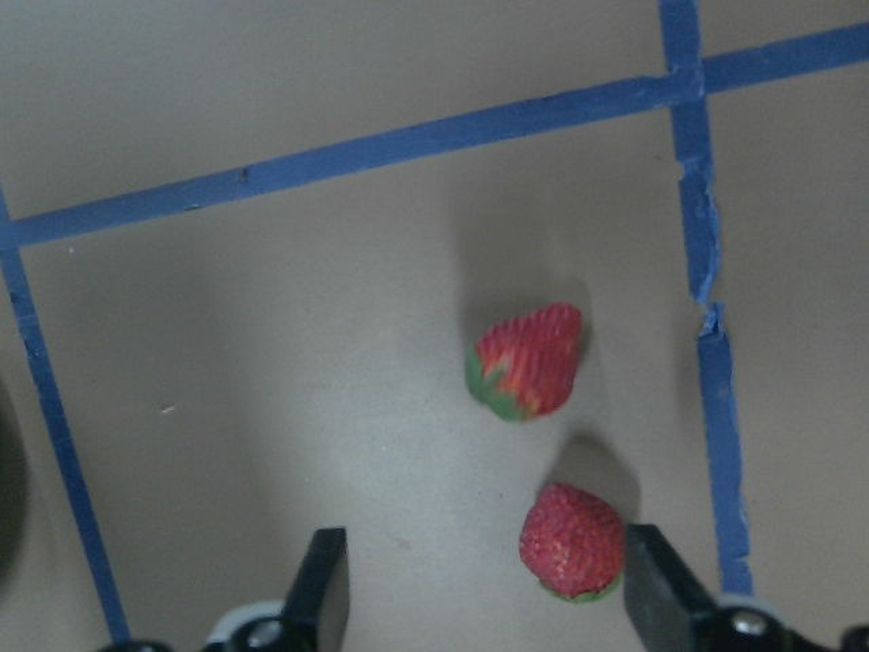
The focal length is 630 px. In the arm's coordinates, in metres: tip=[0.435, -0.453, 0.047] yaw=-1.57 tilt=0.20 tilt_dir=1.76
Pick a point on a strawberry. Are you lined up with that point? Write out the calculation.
Strawberry: pixel (520, 367)
Going straight down, the gripper lands at: (505, 476)
Offset right in the image ≈ 0.007 m
Offset up in the image ≈ 0.042 m
Image right, in the arm's axes = (cos(yaw), sin(yaw)) = (cos(-1.57), sin(-1.57)) = (0.001, -1.000)
Image up, in the arm's axes = (-sin(yaw), cos(yaw)) = (1.000, 0.001)
Move = offset right × image right + offset up × image up = 0.007 × (0.001, -1.000) + 0.042 × (1.000, 0.001) = (0.042, -0.007) m
Goal = tip + move = (0.435, -0.453) + (0.042, -0.007) = (0.477, -0.460) m
Distance to move = √(0.042² + (-0.007)²) = 0.043 m
Lined up (within 0.02 m)? 0.043 ≥ 0.02, so no
